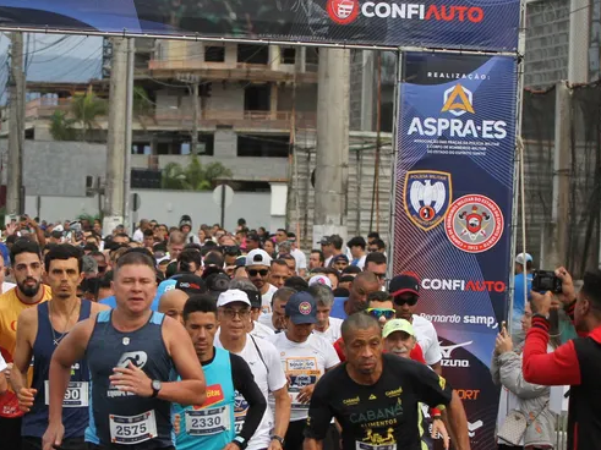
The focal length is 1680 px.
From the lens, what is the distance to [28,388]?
397 inches

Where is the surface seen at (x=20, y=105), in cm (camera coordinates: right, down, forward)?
(-794, -338, 4735)

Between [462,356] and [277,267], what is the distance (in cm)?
287

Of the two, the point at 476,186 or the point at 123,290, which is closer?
the point at 123,290

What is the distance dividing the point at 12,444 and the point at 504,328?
339 cm

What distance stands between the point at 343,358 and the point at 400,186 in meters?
4.33

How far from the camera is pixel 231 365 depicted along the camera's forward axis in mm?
10048

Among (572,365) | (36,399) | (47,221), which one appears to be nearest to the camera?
(572,365)

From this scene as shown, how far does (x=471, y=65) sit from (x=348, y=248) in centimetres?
916

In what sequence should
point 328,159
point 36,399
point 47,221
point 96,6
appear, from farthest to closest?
point 47,221 → point 328,159 → point 96,6 → point 36,399

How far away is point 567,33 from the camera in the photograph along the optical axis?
3951cm

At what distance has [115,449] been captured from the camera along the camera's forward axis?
8.47 metres

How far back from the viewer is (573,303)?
31.0 feet

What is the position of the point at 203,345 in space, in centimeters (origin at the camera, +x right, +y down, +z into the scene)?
(-54, 67, 935)

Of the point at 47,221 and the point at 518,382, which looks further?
the point at 47,221

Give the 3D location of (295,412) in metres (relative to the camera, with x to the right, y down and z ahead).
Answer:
(-0.03, 1.27, 11.34)

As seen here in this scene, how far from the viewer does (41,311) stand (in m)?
10.00

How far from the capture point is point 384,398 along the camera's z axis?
8.62 m

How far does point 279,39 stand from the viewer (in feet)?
42.2

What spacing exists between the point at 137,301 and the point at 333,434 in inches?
123

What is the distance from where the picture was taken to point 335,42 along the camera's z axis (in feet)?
42.7

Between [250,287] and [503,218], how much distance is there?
2489 mm

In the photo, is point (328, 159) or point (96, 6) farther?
point (328, 159)
